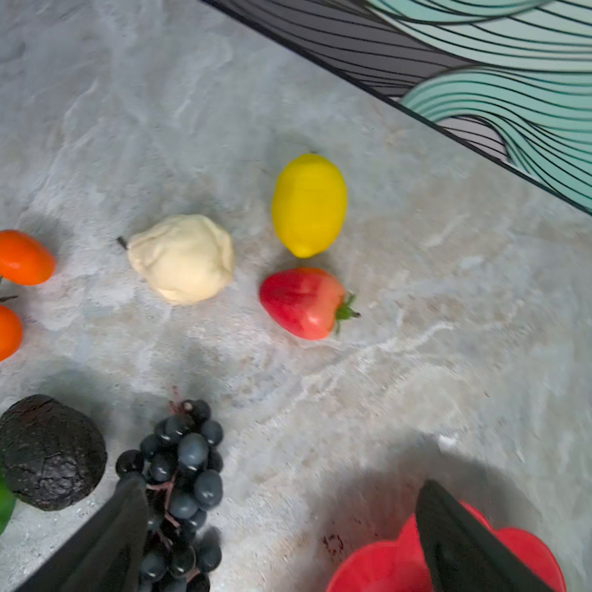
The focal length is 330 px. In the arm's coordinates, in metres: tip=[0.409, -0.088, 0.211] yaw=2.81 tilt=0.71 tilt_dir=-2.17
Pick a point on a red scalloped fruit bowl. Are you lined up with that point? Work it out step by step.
Red scalloped fruit bowl: at (385, 566)
Going straight down, the gripper lands at: (232, 414)
Error right in the picture: about 0.113 m
Error up in the picture: about -0.100 m
Picture right, in the arm's axes = (cos(yaw), sin(yaw)) = (cos(2.81), sin(2.81)) = (-0.946, 0.326)
Picture up, in the arm's axes = (-sin(yaw), cos(yaw)) = (-0.326, -0.946)
Move = error right * picture right + error up * picture up = 0.113 * (-0.946, 0.326) + (-0.100) * (-0.326, -0.946) = (-0.074, 0.131) m
Goal = tip + move = (0.409, -0.088) + (-0.074, 0.131) = (0.335, 0.043) m
Distance to move = sqrt((-0.074)^2 + 0.131^2) = 0.150 m
Lined up (within 0.02 m)? 0.150 >= 0.02, so no
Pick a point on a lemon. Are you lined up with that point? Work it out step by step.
Lemon: at (309, 204)
Going straight down, the gripper lands at: (232, 414)
Error right in the picture: about 0.056 m
Error up in the picture: about 0.162 m
Picture right, in the arm's axes = (cos(yaw), sin(yaw)) = (cos(2.81), sin(2.81)) = (-0.946, 0.326)
Picture up, in the arm's axes = (-sin(yaw), cos(yaw)) = (-0.326, -0.946)
Move = error right * picture right + error up * picture up = 0.056 * (-0.946, 0.326) + 0.162 * (-0.326, -0.946) = (-0.106, -0.135) m
Goal = tip + move = (0.409, -0.088) + (-0.106, -0.135) = (0.303, -0.223) m
Distance to move = sqrt((-0.106)^2 + (-0.135)^2) = 0.172 m
Lined up (within 0.02 m)? 0.172 >= 0.02, so no
